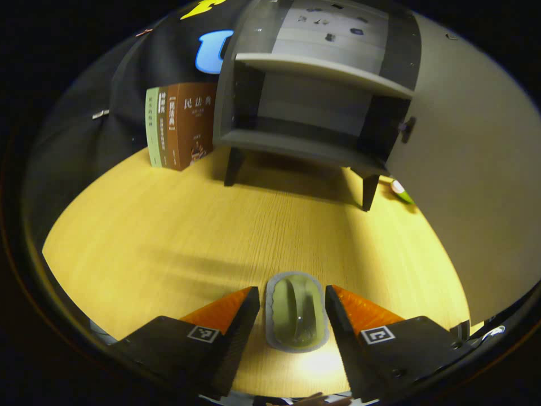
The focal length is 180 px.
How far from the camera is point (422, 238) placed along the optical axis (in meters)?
0.316

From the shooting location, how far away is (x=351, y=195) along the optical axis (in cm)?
42.4

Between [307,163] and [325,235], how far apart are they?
314mm

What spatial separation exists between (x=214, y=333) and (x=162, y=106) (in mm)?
501

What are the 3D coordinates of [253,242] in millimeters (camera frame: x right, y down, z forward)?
(-29, 74, 289)

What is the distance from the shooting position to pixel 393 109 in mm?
281

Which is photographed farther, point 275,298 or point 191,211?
point 191,211

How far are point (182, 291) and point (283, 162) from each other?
1.509 ft

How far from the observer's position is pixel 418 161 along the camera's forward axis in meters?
0.197

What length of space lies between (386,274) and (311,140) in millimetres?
347

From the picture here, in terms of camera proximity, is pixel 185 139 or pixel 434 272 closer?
pixel 434 272

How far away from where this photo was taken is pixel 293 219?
0.340 m

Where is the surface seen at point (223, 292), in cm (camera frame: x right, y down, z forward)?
(-6.8, 13.6, 21.3)

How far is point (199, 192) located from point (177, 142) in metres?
0.166

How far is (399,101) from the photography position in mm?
251

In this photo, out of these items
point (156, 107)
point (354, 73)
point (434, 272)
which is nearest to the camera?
point (354, 73)

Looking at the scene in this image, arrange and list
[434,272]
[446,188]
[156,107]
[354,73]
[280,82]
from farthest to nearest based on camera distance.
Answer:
1. [280,82]
2. [156,107]
3. [434,272]
4. [354,73]
5. [446,188]

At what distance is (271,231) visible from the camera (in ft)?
1.023

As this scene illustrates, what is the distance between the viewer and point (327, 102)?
45.6 centimetres

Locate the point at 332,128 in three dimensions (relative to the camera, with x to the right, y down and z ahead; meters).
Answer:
(0.191, -0.273, 0.506)

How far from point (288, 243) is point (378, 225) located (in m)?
0.214

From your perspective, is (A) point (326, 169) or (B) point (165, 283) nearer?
(B) point (165, 283)

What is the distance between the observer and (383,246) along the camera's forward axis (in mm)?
296
